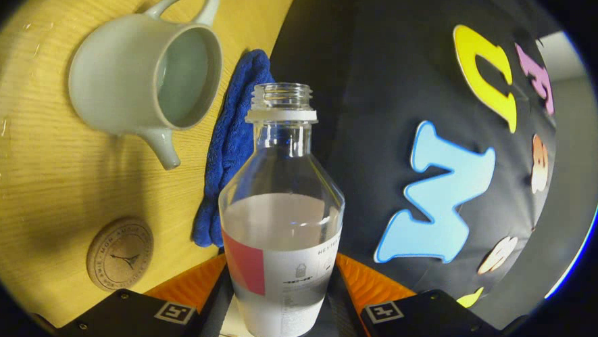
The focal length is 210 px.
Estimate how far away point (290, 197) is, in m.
0.081
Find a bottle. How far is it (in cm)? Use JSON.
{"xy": [282, 199], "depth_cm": 8.1}
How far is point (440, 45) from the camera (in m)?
0.332
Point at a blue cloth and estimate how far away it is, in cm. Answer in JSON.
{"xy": [231, 147], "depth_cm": 32.9}
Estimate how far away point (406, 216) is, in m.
0.380
